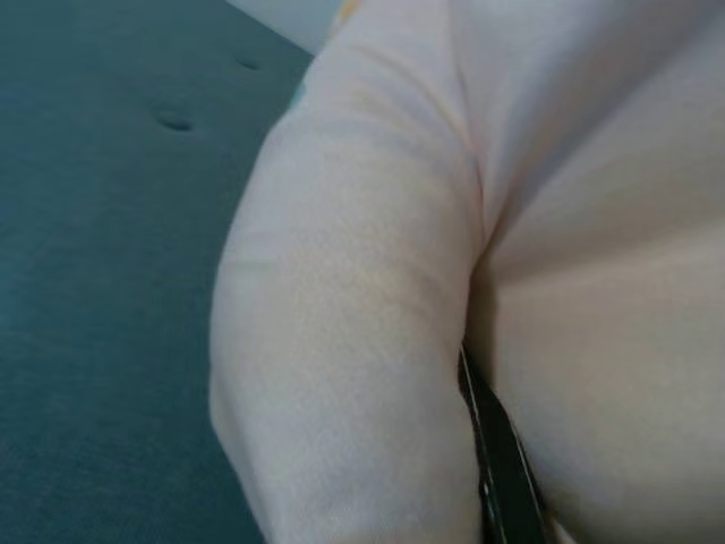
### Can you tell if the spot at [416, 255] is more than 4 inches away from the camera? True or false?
false

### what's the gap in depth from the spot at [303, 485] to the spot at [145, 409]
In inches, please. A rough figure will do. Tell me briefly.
Around 5 inches, I think.

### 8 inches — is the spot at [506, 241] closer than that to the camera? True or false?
true

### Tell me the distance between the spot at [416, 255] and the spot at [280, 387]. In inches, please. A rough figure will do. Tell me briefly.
Approximately 1 inch.

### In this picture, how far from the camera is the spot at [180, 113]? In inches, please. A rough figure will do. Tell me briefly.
The depth is 16 inches.

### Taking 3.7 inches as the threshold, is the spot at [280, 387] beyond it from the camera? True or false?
false

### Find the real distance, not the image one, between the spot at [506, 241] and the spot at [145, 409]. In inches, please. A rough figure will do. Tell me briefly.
I'd say 7 inches.

